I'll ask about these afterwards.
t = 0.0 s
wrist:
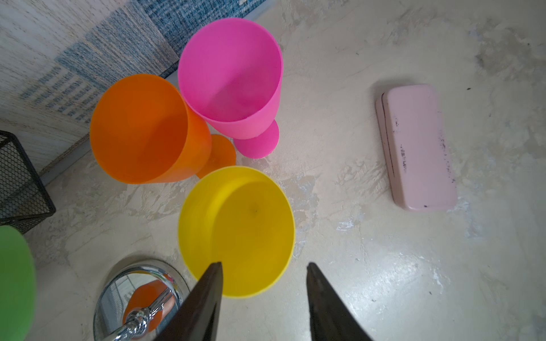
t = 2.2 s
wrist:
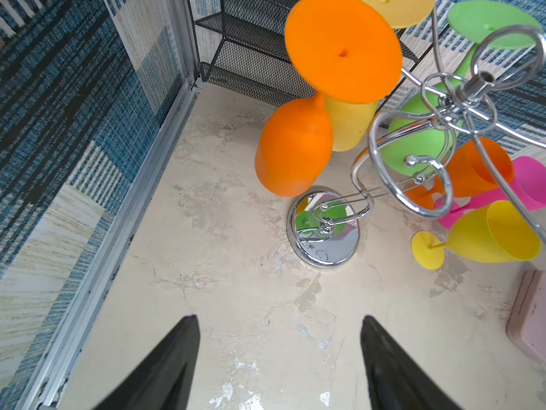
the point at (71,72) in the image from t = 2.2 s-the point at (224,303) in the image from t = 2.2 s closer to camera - the point at (71,72) in the image from t = 2.2 s
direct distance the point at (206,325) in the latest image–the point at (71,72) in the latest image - 14.7 inches
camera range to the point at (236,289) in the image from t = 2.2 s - 15.8 inches
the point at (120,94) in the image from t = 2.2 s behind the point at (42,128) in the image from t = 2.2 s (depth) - 4.0 inches
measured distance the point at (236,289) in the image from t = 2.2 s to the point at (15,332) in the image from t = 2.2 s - 11.5 inches
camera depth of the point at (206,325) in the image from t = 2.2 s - 14.9 inches
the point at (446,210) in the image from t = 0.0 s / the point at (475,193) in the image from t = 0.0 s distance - 1.9 inches
